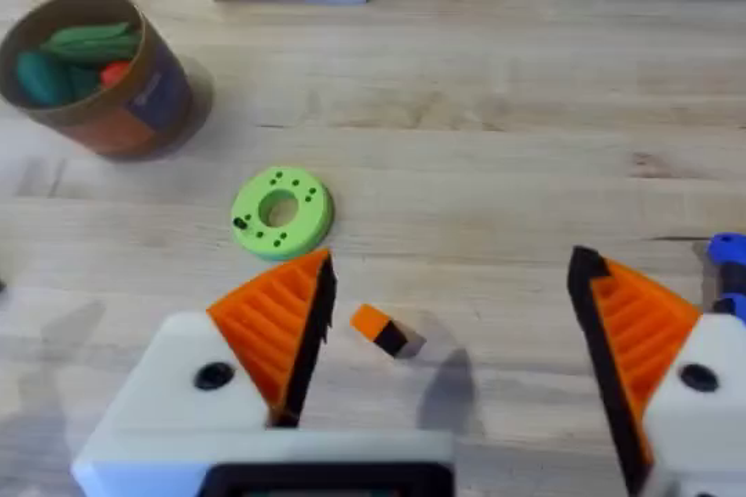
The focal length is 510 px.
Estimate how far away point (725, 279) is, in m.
0.39
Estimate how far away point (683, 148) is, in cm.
46.5
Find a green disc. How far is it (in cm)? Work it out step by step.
Location: (279, 187)
Edges: (232, 213), (332, 213)
Size in pixels = 332 - 232 = 100 px
Physical size: about 9.1 cm
Distance = focal length * physical size / size in pixels = 510 * 9.1 / 100 = 46.4 cm
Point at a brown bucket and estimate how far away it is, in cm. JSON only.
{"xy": [126, 122], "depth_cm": 45.6}
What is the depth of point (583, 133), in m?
0.48
